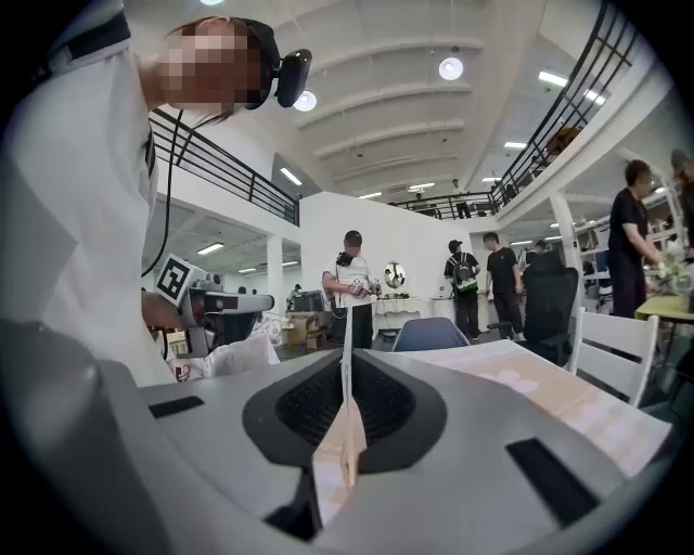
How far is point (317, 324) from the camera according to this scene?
284.5 centimetres

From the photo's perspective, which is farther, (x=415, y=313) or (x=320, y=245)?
(x=320, y=245)

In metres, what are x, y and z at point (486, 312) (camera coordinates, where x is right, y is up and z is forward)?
(2.337, -0.689, 2.325)

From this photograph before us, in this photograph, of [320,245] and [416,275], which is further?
[320,245]

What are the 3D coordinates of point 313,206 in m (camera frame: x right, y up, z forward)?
(-0.983, 1.767, 4.129)

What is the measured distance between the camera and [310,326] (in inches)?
107.15

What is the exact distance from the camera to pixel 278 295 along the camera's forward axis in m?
3.18

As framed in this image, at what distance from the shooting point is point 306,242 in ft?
13.47

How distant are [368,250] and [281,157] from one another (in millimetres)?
3985

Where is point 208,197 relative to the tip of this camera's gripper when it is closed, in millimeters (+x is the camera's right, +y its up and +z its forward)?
(-2172, 1206, 1812)

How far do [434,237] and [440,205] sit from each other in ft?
8.26

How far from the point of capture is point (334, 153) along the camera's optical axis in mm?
5526

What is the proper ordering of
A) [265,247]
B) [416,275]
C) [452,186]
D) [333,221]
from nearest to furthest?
[416,275], [333,221], [265,247], [452,186]

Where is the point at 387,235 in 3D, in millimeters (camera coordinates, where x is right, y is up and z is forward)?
(792, 804, 3448)

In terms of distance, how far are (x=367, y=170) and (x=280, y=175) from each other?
3572mm

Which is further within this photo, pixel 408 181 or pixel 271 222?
pixel 408 181

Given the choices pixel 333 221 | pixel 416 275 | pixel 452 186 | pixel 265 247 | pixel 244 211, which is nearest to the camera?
pixel 244 211

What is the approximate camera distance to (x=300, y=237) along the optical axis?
417.3cm

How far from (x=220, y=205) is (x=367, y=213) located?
9.554 ft

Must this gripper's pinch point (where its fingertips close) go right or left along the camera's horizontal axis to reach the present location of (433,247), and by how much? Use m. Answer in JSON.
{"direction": "right", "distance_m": 1.678}

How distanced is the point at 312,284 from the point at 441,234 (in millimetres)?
3107

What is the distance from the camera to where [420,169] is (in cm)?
624.1

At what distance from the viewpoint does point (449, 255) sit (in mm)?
2998

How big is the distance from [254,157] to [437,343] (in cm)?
465.0

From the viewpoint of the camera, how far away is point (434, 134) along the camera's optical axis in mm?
4407

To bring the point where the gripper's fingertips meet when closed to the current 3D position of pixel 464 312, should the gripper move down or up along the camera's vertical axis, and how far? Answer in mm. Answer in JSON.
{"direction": "down", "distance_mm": 585}

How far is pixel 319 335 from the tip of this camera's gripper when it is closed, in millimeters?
2945
